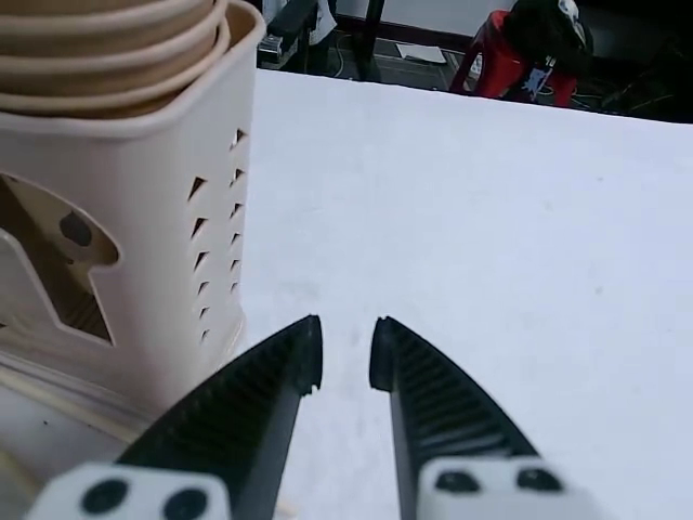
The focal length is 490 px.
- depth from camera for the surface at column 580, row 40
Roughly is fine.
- Somewhere near 123 centimeters.
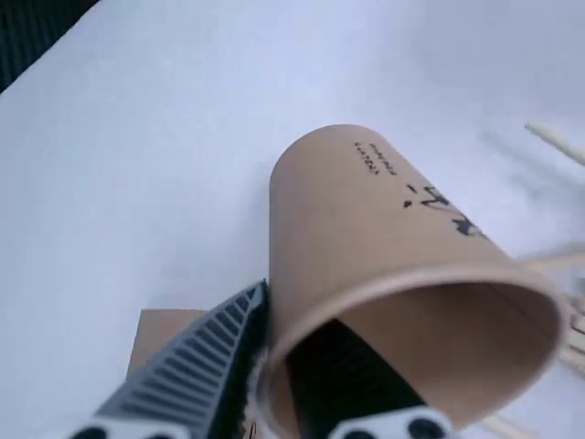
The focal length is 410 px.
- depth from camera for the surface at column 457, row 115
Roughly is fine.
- Somewhere near 19 centimeters.
